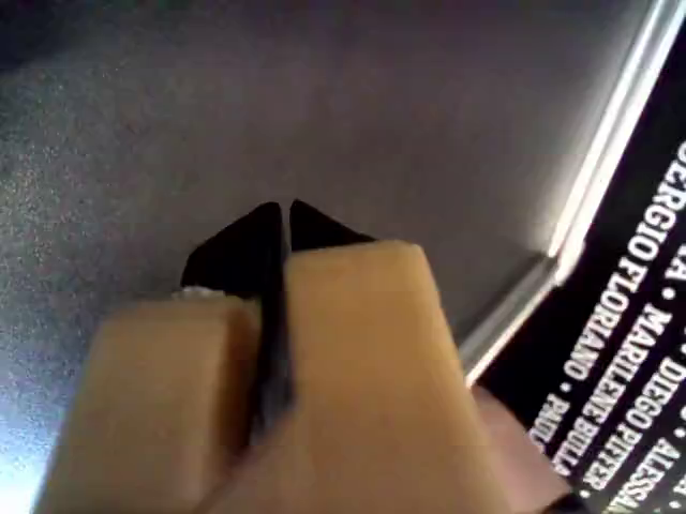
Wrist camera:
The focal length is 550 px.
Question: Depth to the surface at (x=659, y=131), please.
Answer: 52.4 cm

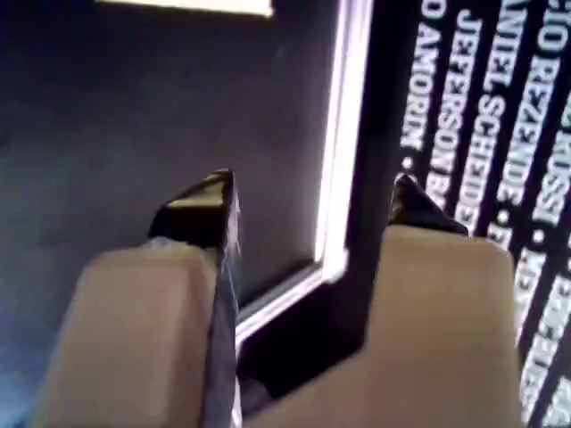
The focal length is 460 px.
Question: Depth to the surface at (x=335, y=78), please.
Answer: 56.2 cm

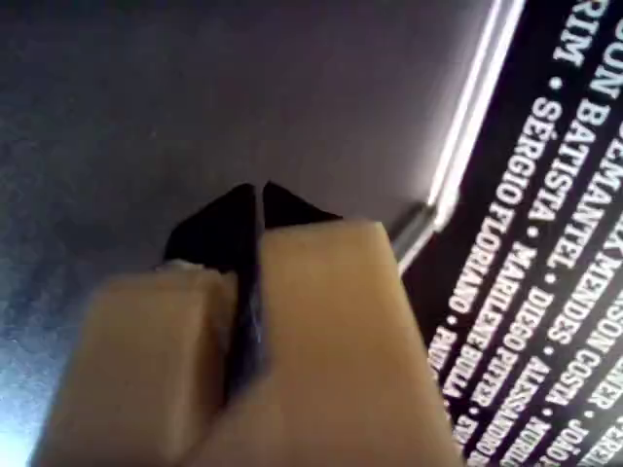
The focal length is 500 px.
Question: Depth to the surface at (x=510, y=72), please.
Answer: 54.2 cm

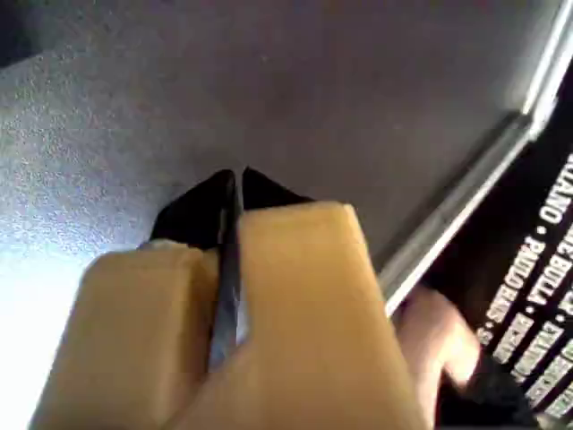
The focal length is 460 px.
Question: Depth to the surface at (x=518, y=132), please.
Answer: 51.1 cm

